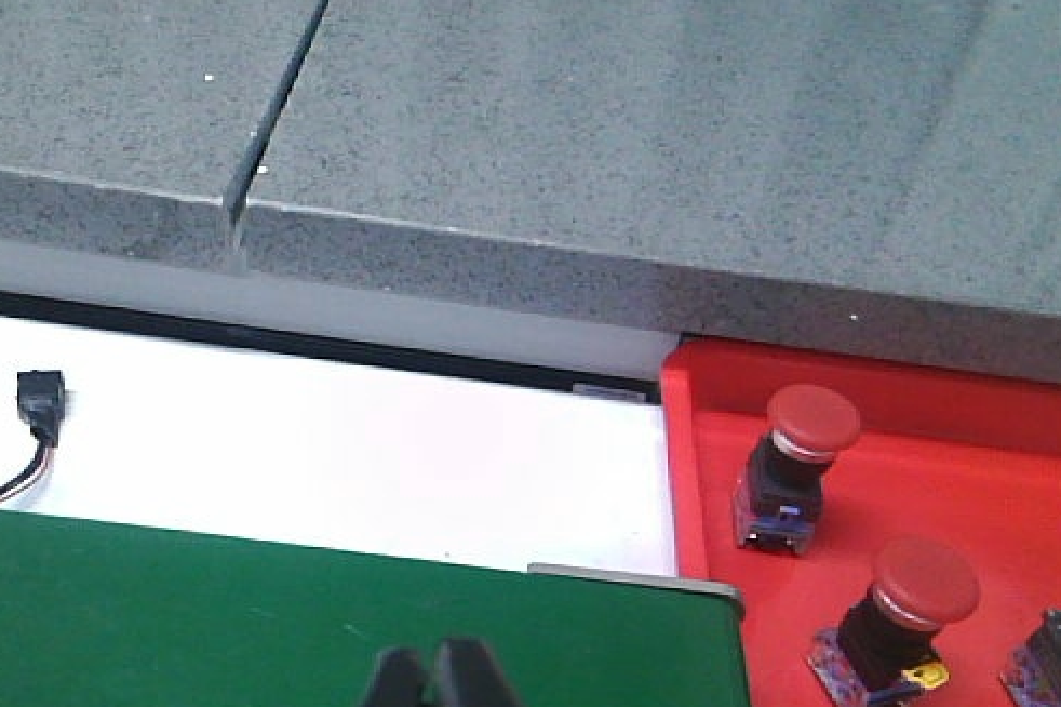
* **the round red-capped push button near (925, 591) span across:** 3.6 centimetres
* **distance camera to the round red-capped push button near (925, 591):** 38.2 centimetres
* **d(the red plastic tray near (992, 468), the round red-capped push button near (925, 591)):** 19.3 centimetres
